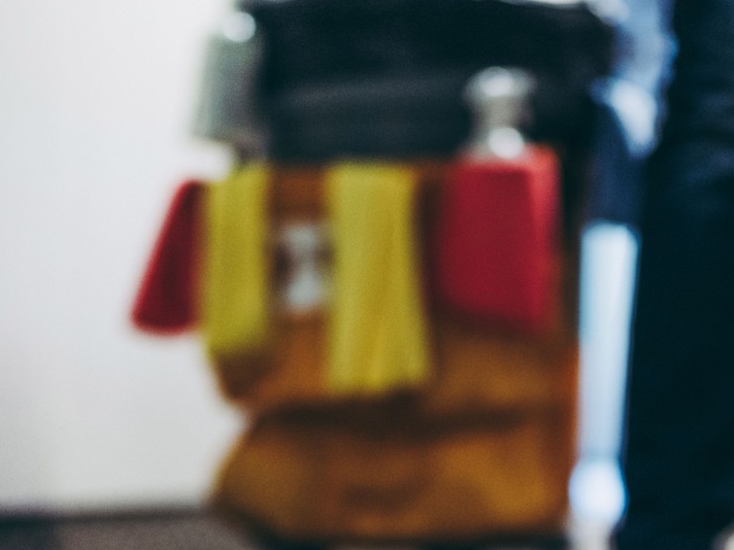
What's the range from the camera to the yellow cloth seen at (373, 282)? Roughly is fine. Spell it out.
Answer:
two hundred centimetres
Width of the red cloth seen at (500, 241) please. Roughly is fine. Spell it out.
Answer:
fourteen centimetres
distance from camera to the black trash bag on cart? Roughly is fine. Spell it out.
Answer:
two hundred twenty-one centimetres
